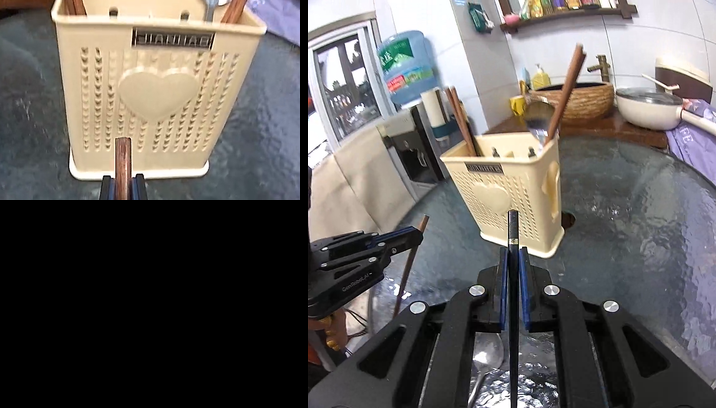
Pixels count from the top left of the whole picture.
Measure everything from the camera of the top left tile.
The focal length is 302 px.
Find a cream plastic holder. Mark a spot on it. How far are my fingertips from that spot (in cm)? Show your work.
Where the fingertips would meet: at (124, 184), depth ≈ 13.1 cm
Cream plastic holder: at (158, 90), depth ≈ 20.8 cm
Ahead = object depth - fingertip depth = 20.8 - 13.1 = 7.7 cm
Right of the fingertips ≈ 2.3 cm
Down from the fingertips ≈ -4.5 cm
Straight-line distance = √(ahead² + right² + down²) = √(7.7² + 2.3² + (-4.5)²) = 9.2 cm
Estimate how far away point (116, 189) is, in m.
0.124
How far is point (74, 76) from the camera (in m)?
0.197
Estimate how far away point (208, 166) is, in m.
0.294
